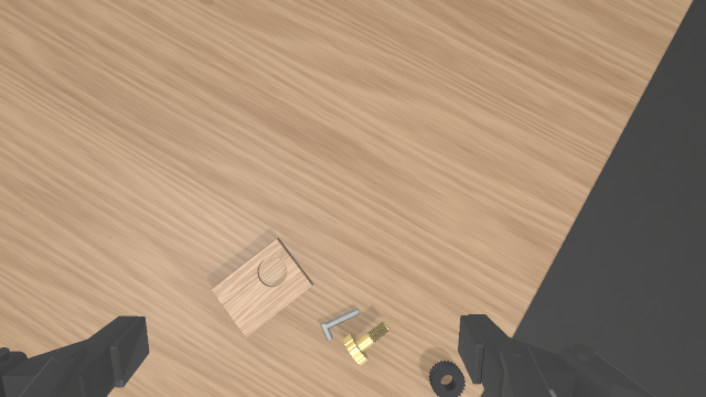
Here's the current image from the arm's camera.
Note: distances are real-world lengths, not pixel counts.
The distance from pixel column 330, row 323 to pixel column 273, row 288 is 0.054 metres.
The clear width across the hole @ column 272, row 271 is 0.024 metres.
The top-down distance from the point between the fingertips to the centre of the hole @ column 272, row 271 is 0.056 metres.
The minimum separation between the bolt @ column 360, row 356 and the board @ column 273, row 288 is 0.048 metres.
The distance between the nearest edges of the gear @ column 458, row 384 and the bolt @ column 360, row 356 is 0.046 metres.
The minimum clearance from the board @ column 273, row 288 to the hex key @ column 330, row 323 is 0.029 metres.
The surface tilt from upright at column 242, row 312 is 90°.
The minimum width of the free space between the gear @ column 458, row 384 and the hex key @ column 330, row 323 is 0.071 metres.
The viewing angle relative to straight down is 5°.
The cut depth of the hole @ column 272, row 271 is 0.004 metres.
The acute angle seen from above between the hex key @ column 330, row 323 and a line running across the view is 25°.
